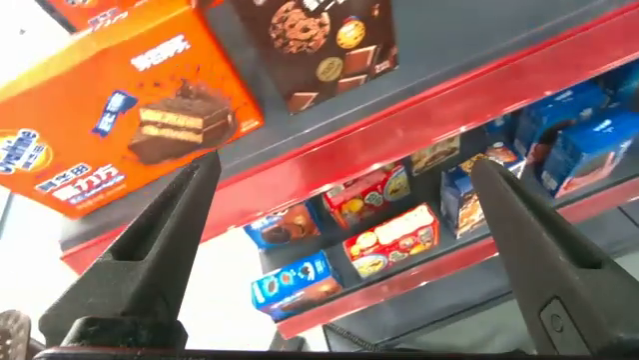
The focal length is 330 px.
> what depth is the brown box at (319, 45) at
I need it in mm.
201 mm
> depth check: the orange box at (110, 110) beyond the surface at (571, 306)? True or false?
true
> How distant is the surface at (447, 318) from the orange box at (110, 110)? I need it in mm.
945 mm
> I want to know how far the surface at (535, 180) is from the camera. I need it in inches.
21.7 in
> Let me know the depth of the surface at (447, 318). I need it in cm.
90.0 cm
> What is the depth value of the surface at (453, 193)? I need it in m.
0.460 m
